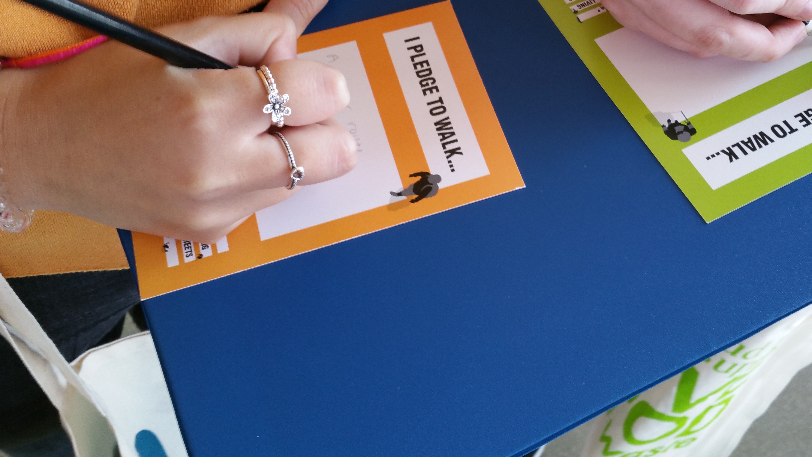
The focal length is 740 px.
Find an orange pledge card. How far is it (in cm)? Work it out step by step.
Location: (395, 150)
Endpoints: (143, 296), (474, 71)
Span in the image = √((474 - 143)² + (296 - 71)²) = 400 px
Real span ≈ 15.2 cm
Depth = focal length · real span / span in the image = 740 · 15.2 / 400 = 28.1 cm
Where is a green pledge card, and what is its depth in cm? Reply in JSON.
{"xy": [729, 98], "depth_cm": 29.1}
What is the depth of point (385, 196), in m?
0.27
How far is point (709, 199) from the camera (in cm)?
26.7
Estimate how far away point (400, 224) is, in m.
0.26
